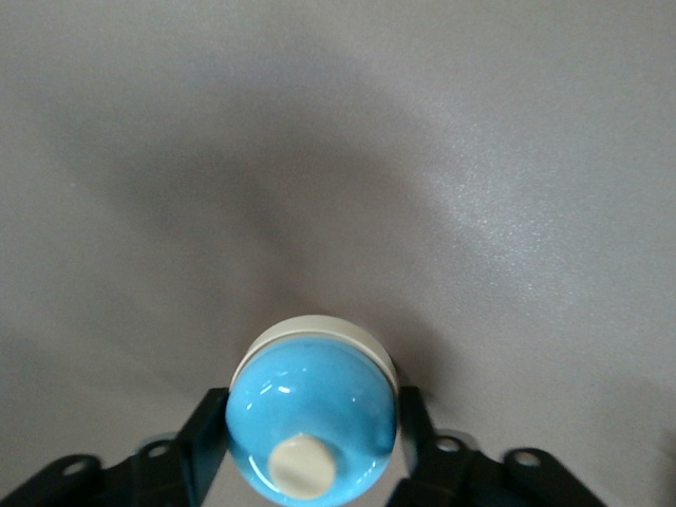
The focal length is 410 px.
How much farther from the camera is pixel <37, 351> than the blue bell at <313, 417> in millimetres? 43 millimeters
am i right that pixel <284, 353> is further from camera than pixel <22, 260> nope
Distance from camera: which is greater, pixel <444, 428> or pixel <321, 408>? pixel <444, 428>
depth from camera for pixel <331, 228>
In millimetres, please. 142 millimeters
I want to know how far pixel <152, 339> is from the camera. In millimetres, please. 155 millimeters
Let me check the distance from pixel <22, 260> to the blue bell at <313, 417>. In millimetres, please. 125 millimeters
